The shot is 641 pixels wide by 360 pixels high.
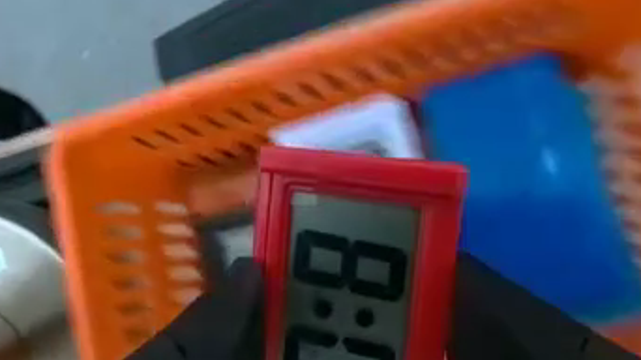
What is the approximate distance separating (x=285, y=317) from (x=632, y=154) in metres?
0.10

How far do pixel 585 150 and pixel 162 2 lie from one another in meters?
1.08

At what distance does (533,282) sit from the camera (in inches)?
5.59

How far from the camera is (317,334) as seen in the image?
0.10m

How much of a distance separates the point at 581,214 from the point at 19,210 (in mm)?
161

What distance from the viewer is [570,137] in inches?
5.68

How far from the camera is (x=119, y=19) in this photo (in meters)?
1.14

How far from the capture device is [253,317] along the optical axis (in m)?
0.08

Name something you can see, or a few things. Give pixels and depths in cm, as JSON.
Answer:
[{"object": "blue rectangle", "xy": [538, 184], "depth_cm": 14.3}, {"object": "digit display", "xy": [360, 323], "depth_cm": 9.7}]

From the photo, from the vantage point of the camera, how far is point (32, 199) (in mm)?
191

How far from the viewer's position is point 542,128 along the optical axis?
0.14 meters

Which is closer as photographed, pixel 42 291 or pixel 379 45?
pixel 379 45

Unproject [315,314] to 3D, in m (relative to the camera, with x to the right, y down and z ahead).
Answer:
(-0.001, 0.021, 0.097)

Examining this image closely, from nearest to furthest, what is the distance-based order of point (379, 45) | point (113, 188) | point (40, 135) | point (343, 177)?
point (343, 177), point (379, 45), point (113, 188), point (40, 135)

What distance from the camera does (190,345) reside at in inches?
2.81

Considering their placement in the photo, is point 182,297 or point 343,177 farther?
point 182,297

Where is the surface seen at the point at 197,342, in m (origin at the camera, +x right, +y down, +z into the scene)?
(-0.015, 0.019, 0.073)

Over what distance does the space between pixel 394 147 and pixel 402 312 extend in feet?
0.20
